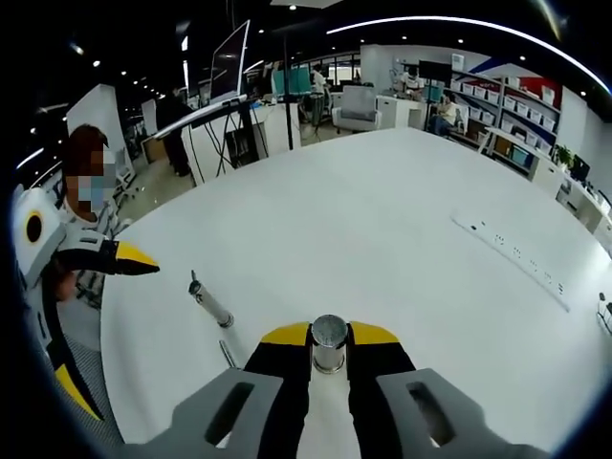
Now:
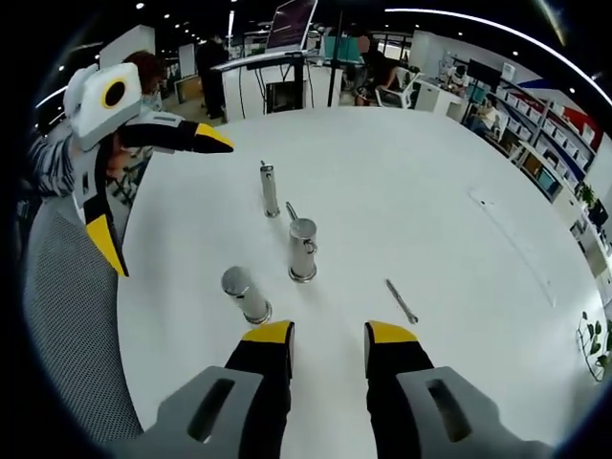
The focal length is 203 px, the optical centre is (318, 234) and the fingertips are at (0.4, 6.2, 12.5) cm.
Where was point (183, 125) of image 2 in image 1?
[104, 248]
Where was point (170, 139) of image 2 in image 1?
[98, 263]
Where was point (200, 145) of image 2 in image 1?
[126, 267]
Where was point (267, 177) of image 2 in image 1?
[198, 297]
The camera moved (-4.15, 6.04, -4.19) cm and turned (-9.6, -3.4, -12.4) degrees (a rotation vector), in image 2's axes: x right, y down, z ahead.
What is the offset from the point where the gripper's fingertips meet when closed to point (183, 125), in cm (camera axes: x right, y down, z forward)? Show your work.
In image 1: (104, 248)
Lens distortion: too large to triangulate
Depth ≈ 15.7 cm
Right of the camera ≈ -14.5 cm
Down from the camera ≈ -11.6 cm
Offset = (right, down, depth) - fingertips = (-14.5, -11.6, 15.7) - (0.4, 6.2, 12.5) = (-14.9, -17.8, 3.2) cm
Between the fingers? no
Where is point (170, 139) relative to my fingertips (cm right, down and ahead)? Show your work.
In image 1: (98, 263)
Lens distortion: too large to triangulate
Depth ≈ 15.6 cm
Right of the camera ≈ -15.8 cm
Down from the camera ≈ -10.2 cm
Offset = (right, down, depth) - fingertips = (-15.8, -10.2, 15.6) - (0.4, 6.2, 12.5) = (-16.2, -16.4, 3.1) cm
Between the fingers? no
